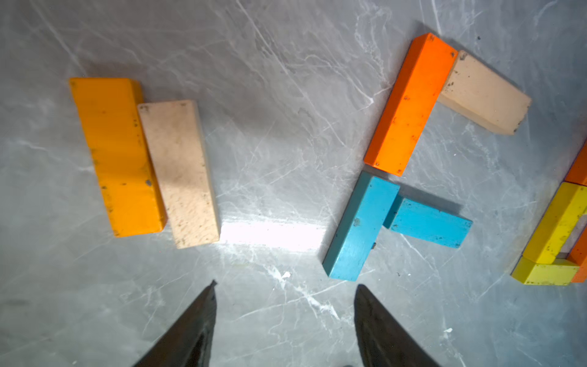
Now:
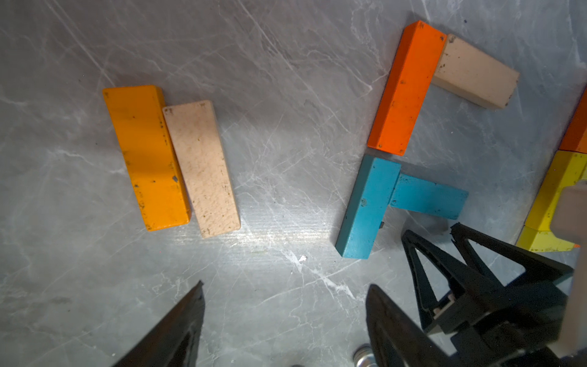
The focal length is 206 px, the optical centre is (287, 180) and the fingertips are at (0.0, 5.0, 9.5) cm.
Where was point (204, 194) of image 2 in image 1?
[181, 201]
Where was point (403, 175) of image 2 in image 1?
[405, 199]
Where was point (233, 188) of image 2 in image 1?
[214, 197]
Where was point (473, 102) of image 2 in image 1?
[479, 124]
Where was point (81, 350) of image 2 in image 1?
[39, 356]
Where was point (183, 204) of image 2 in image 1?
[157, 210]
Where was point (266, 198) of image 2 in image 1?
[250, 209]
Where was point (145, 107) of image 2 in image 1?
[117, 102]
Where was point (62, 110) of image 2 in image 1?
[25, 97]
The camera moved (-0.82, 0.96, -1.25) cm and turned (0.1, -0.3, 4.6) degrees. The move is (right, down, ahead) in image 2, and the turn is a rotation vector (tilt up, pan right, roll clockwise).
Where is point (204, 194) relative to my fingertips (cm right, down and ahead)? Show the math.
In image 1: (181, 201)
Lens distortion: small
Corrected for the turn = (181, 201) rotated by (-0.1, 0.3, -4.6) degrees = (184, 210)
Shift in x = 184 − 204 = -20 px
Pixels from centre = 184 − 287 = -103 px
Depth = (focal length × move right − pixels from centre × move ahead) ÷ shift = (206 × (-0.82) − (-103) × (-1.25)) ÷ (-20) = (-168.92 − 128.75) ÷ (-20) = -297.67 ÷ (-20) = 14.9 cm
Right of the camera = (x − centre x) × depth ÷ focal length = (204 − 287) × 14.9 ÷ 206 = -6.0 cm
Down from the camera = (y − centre y) × depth ÷ focal length = (194 − 180) × 14.9 ÷ 206 = 1.0 cm
Offset = (right, down, depth) − fingertips = (-6.0, 1.0, 14.9) − (0.0, 5.0, 9.5) = (-6.0, -4.0, 5.4) cm
If I closed now, would that point be between the fingertips? no
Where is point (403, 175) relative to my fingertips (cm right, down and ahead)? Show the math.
In image 1: (405, 199)
Lens distortion: small, but non-square pixels can throw off triangulation
Estimated depth ≈ 18.0 cm
Right of the camera = (x − centre x) × depth ÷ focal length = (403 − 287) × 18.0 ÷ 206 = 10.1 cm
Down from the camera = (y − centre y) × depth ÷ focal length = (175 − 180) × 18.0 ÷ 206 = -0.4 cm
Offset = (right, down, depth) − fingertips = (10.1, -0.4, 18.0) − (0.0, 5.0, 9.5) = (10.1, -5.4, 8.5) cm
If I closed now, would that point be between the fingertips? no
